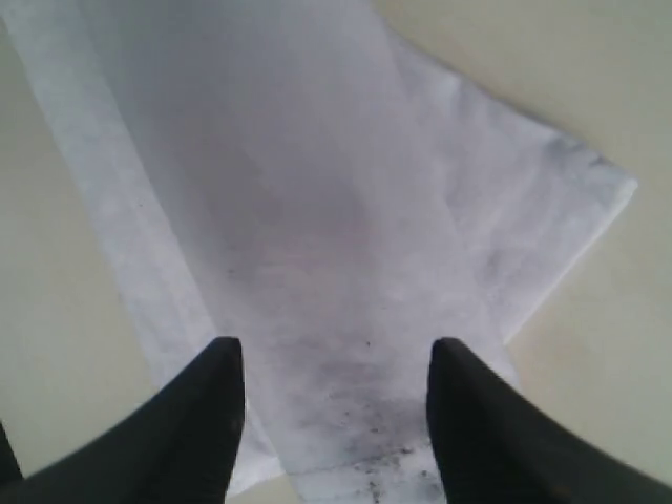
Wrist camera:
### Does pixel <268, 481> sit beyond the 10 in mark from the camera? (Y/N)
N

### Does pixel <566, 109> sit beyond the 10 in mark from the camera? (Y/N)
N

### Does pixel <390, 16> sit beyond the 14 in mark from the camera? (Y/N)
N

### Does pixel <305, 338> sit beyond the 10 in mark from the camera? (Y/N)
N

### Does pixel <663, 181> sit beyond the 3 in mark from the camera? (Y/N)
Y

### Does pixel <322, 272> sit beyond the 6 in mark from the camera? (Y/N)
Y

